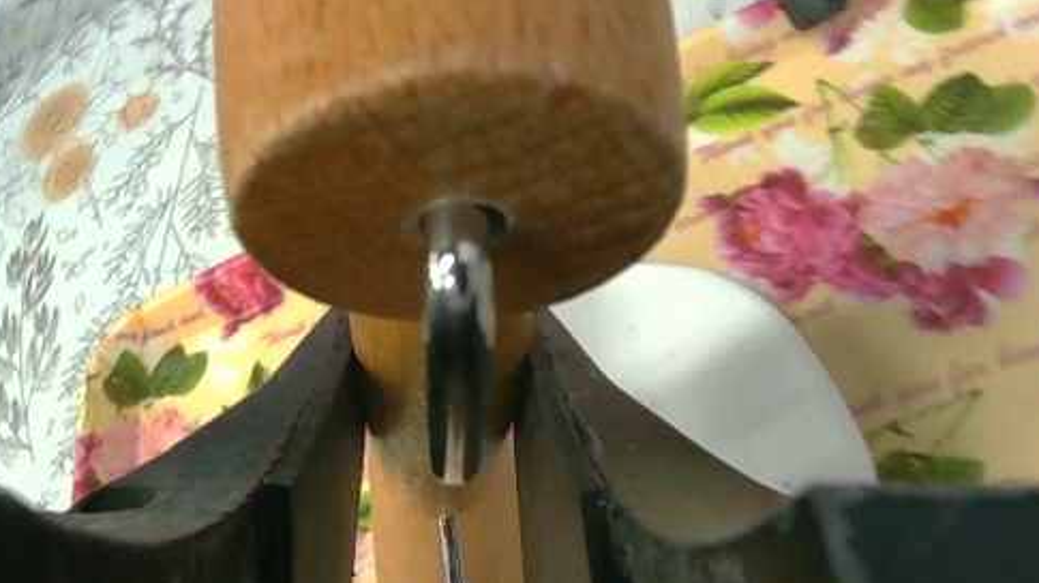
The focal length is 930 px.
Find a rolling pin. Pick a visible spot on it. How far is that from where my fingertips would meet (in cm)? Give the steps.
Where the fingertips would meet: pixel (438, 324), depth ≈ 14.9 cm
Rolling pin: pixel (450, 71), depth ≈ 7.0 cm
Forward = object depth − fingertip depth = 7.0 − 14.9 = -7.9 cm
Right of the fingertips ≈ 0.1 cm
Down from the fingertips ≈ -2.9 cm
Straight-line distance = √(forward² + right² + down²) = √((-7.9)² + 0.1² + (-2.9)²) = 8.4 cm
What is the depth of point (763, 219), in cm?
22.0
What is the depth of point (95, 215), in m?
0.36
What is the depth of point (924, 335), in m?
0.19
